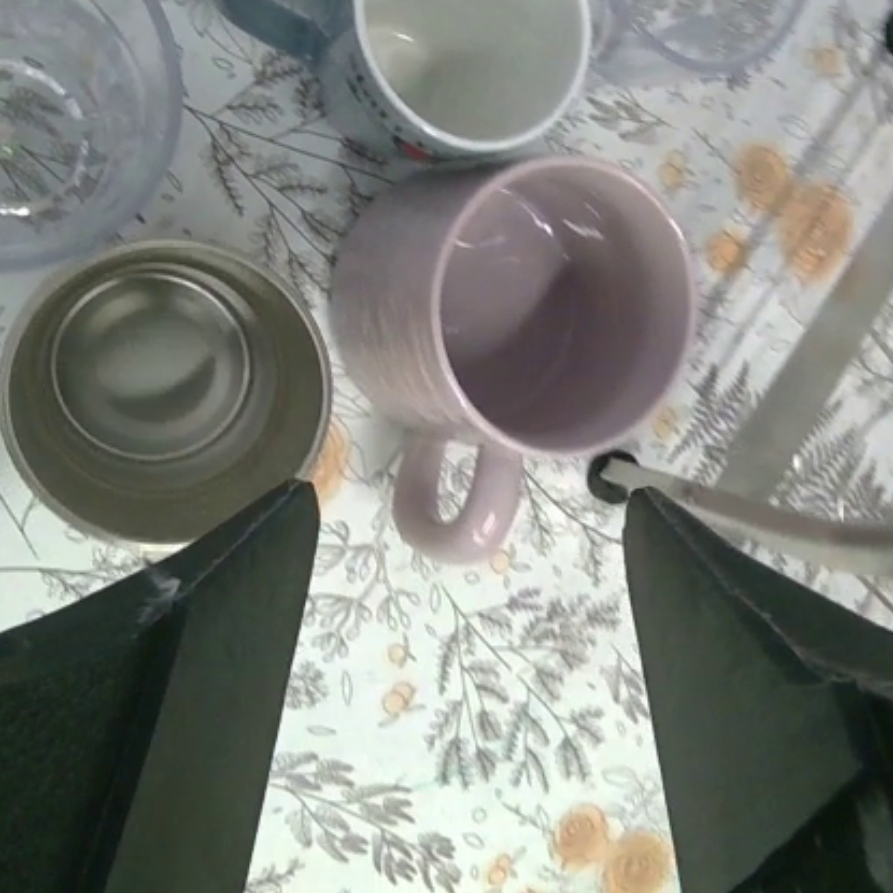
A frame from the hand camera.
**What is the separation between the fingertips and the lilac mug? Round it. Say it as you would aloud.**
Eighteen centimetres

